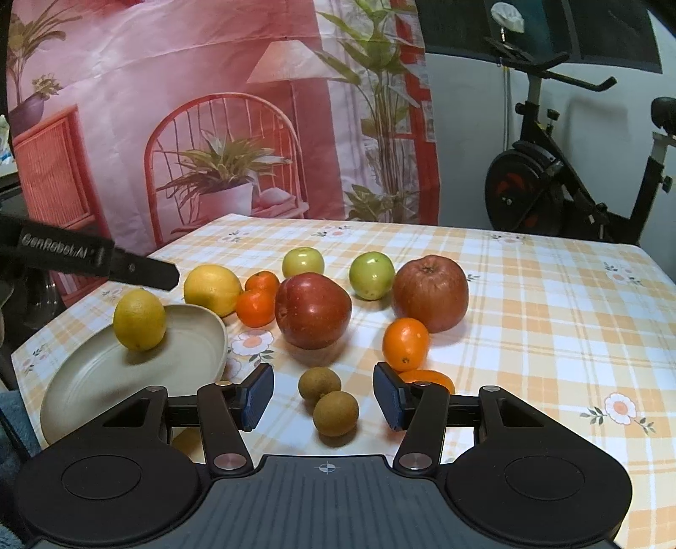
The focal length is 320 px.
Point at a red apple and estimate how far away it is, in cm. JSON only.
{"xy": [313, 309], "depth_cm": 23.1}
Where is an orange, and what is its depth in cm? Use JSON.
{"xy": [407, 336], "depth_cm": 20.9}
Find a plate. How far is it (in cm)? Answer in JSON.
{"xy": [102, 372], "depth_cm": 25.2}
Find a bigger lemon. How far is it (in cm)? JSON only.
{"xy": [212, 286], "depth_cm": 30.0}
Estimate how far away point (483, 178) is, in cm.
137.1
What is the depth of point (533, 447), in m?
0.05
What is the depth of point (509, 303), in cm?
26.7
